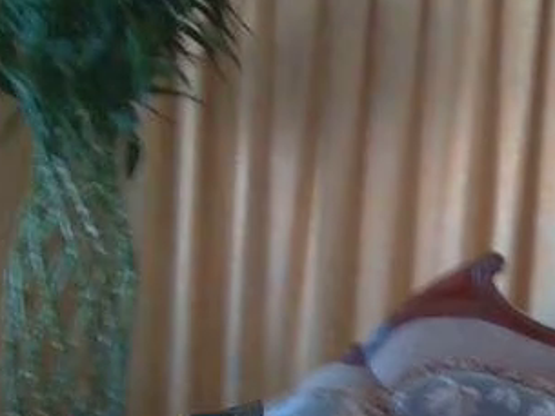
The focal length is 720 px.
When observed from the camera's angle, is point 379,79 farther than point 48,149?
Yes

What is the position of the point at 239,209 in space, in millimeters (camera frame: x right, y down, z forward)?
(-118, 9, 2425)

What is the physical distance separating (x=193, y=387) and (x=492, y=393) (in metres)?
1.317

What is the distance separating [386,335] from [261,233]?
2.657 ft

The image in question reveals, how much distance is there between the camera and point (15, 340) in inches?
72.75

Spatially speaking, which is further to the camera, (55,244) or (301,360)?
(301,360)

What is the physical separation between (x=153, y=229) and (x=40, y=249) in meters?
0.733

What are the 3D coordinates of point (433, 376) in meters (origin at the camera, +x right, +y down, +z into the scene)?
(0.327, 0.355, 1.457)

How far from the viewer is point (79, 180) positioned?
182.6 cm

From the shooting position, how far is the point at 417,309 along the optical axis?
5.585ft

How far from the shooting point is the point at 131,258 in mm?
1896

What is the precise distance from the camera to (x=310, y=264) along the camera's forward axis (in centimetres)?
238.9

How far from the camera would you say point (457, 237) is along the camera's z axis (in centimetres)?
220.5

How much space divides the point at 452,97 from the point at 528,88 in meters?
0.237

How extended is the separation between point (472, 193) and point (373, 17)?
64.0 cm

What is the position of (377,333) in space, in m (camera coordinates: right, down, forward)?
(0.245, 0.307, 1.725)

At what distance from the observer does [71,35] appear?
5.649ft

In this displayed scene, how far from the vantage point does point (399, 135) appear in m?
2.274

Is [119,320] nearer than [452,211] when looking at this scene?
Yes

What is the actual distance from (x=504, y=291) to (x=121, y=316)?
1.122 meters

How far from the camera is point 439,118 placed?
2.228 m
